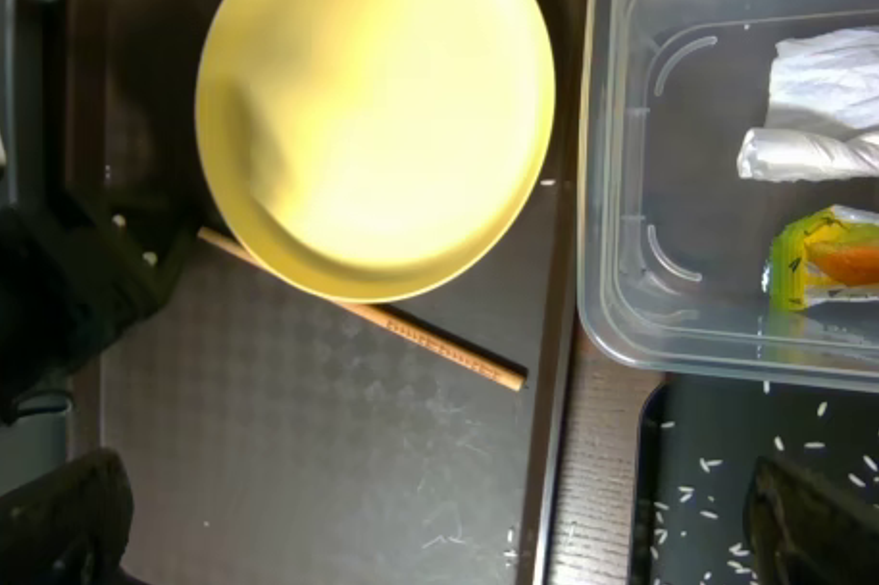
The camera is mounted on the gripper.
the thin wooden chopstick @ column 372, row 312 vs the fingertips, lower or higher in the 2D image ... higher
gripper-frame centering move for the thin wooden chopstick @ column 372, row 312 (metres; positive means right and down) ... [-0.031, 0.078]
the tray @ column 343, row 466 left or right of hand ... left
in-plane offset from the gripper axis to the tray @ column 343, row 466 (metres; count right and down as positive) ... [-0.048, 0.162]
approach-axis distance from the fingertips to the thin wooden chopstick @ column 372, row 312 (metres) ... 0.213
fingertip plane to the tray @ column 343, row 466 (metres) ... 0.193
